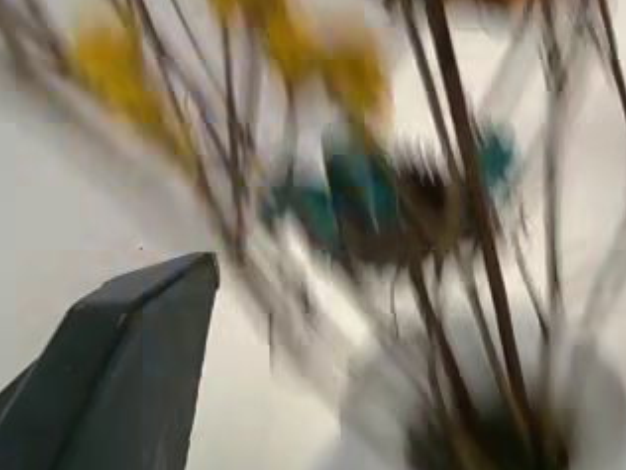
Input: I want to know how far the spot at (x=438, y=371) is from the spot at (x=189, y=415). [centimeters]
Output: ~7.7 cm
Input: Could you estimate how far the spot at (x=72, y=397) is from the camera in centimeters?
Output: ~6.9 cm
Input: From this vantage point, how far off is the spot at (x=446, y=344) in centimeters?
Output: ~14.5 cm
Input: The spot at (x=438, y=371) — depth in centimeters?
Output: ~15.7 cm
